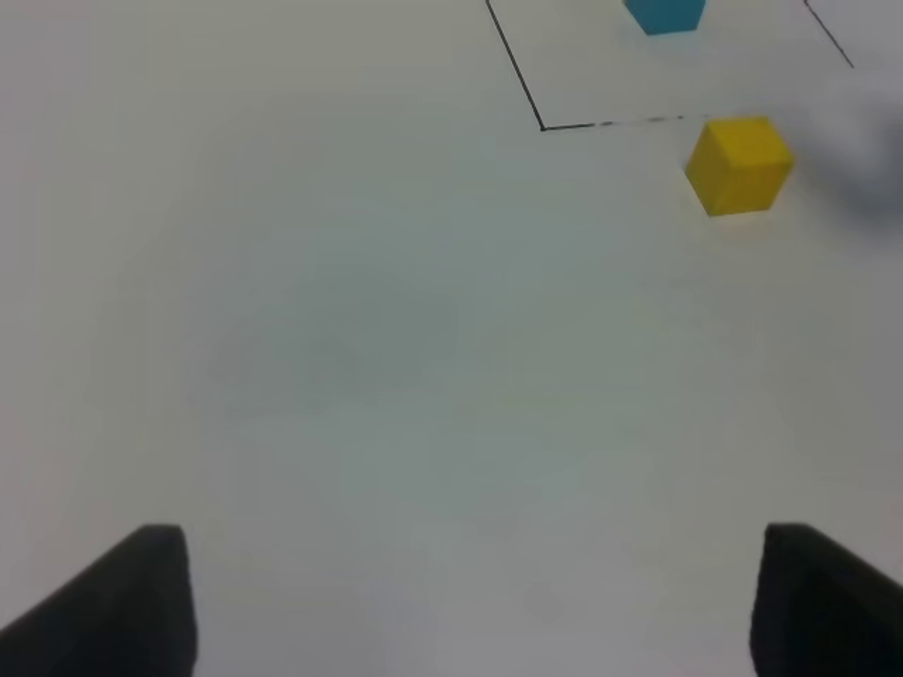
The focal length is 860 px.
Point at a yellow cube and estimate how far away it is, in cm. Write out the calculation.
Pixel: (738, 167)
Edges: (686, 169), (791, 162)
Size in the image = sqrt((791 - 686)^2 + (169 - 162)^2) = 105 px
True size ≈ 6.0 cm
Depth = focal length * true size / size in the image = 860 * 6.0 / 105 = 49.1 cm
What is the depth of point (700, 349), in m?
0.442
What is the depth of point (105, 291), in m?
0.438
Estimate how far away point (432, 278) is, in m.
0.458
